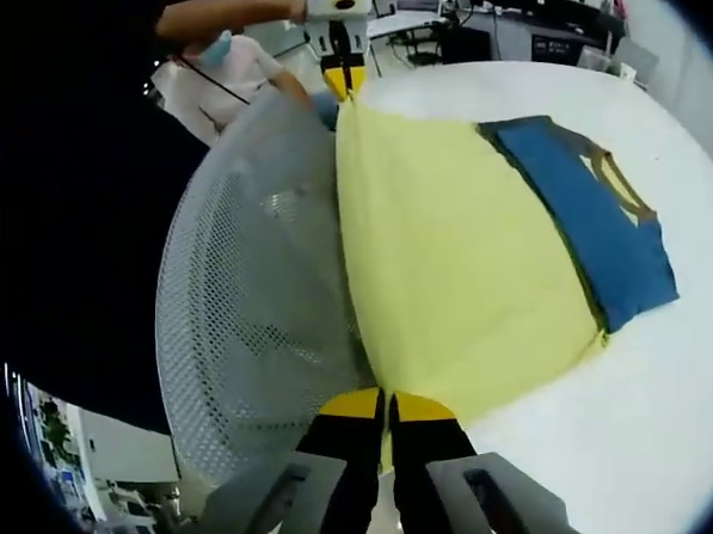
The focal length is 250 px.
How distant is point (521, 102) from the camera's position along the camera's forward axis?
33.0cm

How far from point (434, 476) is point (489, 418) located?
159 millimetres

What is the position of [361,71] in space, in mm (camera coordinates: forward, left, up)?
(250, 1, 248)

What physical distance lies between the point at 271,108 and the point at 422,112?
0.840 ft

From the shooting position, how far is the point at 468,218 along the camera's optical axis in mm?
250

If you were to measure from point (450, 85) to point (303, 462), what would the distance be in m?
0.61

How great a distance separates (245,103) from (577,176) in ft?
2.91

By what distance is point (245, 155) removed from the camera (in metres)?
0.23

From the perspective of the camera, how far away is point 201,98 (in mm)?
546

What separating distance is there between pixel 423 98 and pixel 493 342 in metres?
0.45

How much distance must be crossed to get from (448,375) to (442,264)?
0.10 metres

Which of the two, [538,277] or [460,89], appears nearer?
[538,277]

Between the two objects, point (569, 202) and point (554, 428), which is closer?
point (554, 428)

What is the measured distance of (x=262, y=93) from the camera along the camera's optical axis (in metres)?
0.28

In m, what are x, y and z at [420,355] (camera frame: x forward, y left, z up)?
(0.189, -0.051, -0.071)

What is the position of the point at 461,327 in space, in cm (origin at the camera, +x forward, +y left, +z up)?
(19.2, -8.6, -5.0)

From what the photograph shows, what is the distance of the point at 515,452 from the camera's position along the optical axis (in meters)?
0.14

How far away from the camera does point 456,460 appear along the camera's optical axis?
5.0 cm

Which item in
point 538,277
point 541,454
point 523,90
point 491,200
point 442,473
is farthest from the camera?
point 523,90

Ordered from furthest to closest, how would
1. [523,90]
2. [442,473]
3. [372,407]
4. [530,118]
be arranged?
[523,90], [530,118], [372,407], [442,473]

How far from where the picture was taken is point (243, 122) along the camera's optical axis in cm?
24.3

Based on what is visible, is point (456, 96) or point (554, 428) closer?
point (554, 428)

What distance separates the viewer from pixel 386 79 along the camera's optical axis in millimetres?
506
